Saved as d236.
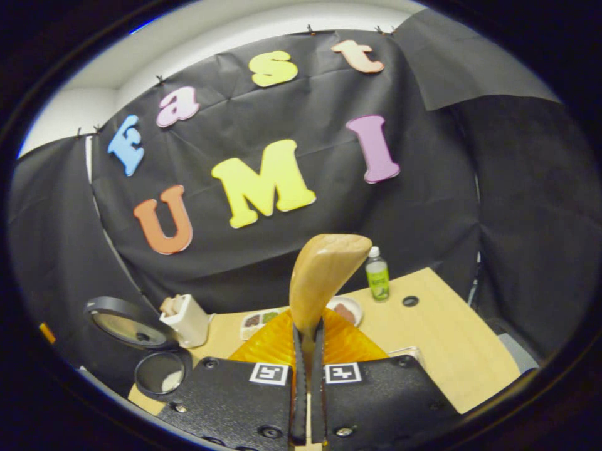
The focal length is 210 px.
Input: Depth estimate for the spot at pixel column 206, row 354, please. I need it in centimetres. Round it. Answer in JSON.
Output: {"estimate_cm": 52}
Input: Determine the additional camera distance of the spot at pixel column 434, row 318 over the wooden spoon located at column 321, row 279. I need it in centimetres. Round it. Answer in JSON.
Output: {"estimate_cm": 32}
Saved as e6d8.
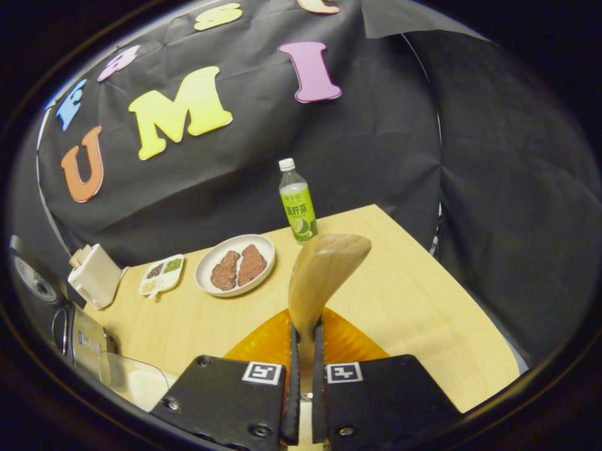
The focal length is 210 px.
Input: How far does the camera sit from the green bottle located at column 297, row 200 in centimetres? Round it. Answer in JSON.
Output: {"estimate_cm": 41}
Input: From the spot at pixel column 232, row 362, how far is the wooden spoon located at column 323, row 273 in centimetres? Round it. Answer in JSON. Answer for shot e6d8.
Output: {"estimate_cm": 6}
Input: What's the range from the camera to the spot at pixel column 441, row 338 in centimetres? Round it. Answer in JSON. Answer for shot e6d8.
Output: {"estimate_cm": 18}
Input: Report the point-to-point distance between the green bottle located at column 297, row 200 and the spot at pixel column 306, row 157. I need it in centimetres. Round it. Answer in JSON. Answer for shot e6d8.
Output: {"estimate_cm": 31}
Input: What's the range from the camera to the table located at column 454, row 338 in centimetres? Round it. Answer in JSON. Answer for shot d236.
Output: {"estimate_cm": 31}
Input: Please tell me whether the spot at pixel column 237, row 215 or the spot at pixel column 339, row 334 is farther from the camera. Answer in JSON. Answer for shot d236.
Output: {"estimate": "spot at pixel column 237, row 215"}
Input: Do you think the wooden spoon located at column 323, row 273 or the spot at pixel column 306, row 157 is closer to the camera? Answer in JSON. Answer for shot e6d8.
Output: {"estimate": "wooden spoon located at column 323, row 273"}
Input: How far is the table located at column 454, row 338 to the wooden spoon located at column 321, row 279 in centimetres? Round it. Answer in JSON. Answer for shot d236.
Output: {"estimate_cm": 52}
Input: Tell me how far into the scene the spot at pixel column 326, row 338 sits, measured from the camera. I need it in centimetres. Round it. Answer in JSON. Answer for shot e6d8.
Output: {"estimate_cm": 9}
